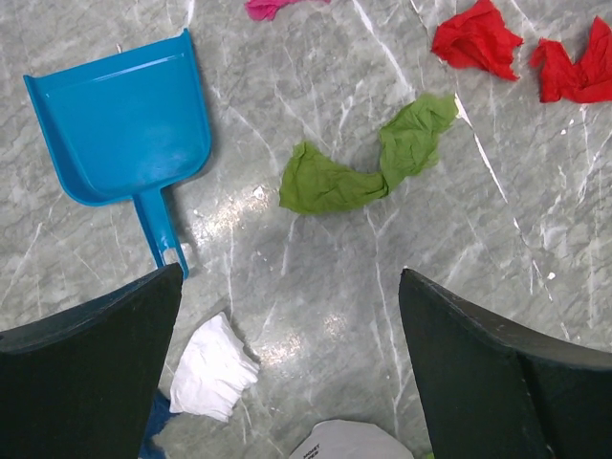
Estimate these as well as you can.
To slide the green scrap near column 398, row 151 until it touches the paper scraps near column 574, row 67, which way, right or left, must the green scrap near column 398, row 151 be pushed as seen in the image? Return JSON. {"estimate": "right"}
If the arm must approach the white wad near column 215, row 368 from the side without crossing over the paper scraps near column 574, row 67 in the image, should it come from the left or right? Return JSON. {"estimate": "left"}
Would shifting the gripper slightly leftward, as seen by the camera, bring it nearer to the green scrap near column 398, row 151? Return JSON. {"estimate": "no"}
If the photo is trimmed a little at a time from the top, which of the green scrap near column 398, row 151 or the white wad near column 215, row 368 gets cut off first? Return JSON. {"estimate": "the green scrap"}
